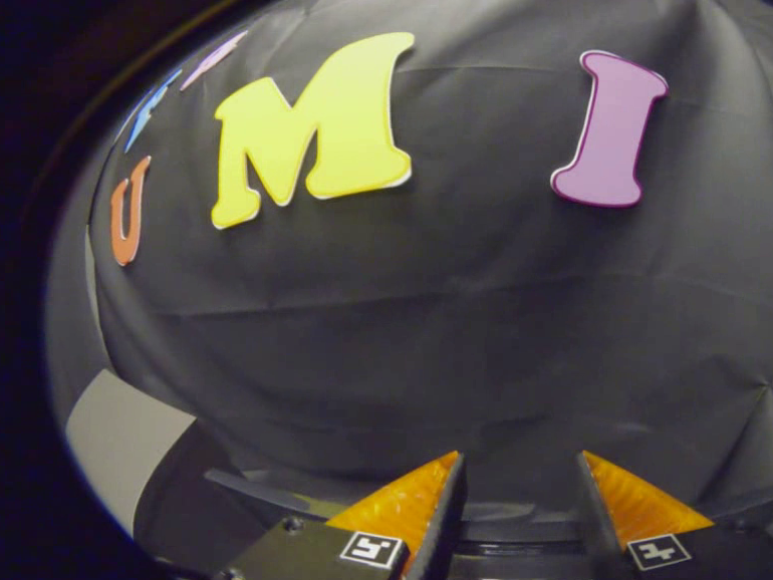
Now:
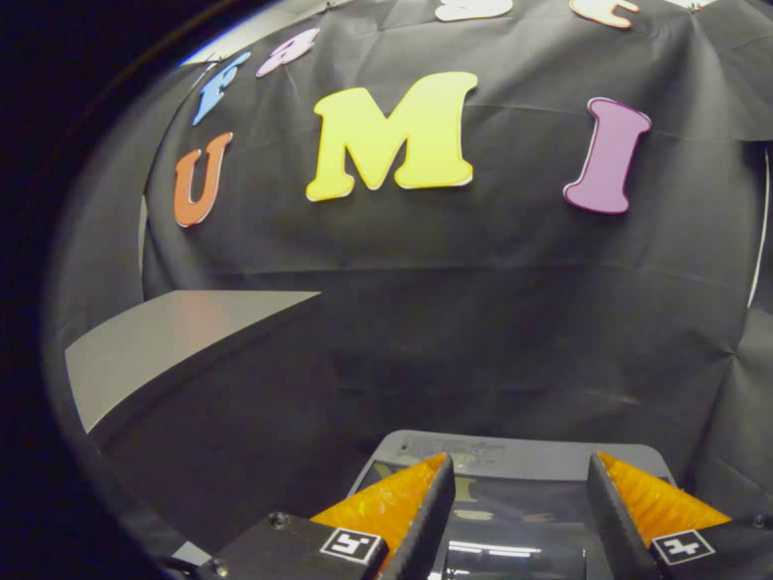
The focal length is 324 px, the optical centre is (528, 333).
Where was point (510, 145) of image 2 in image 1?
[466, 119]
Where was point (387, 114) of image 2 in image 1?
[292, 103]
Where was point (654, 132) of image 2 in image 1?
[670, 99]
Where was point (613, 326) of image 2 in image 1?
[621, 351]
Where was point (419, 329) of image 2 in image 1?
[377, 372]
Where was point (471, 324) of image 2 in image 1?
[439, 363]
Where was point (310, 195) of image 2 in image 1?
[216, 221]
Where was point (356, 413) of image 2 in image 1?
[332, 455]
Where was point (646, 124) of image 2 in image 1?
[660, 87]
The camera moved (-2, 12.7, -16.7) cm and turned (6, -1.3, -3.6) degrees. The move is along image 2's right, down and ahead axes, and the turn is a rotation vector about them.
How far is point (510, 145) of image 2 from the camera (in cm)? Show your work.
Same point in image 1: (466, 119)
Lens distortion: too large to triangulate
Depth by eye ≈ 52.4 cm
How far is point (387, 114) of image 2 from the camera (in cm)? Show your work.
Same point in image 1: (292, 103)
Lens distortion: too large to triangulate
Depth by eye ≈ 44.6 cm
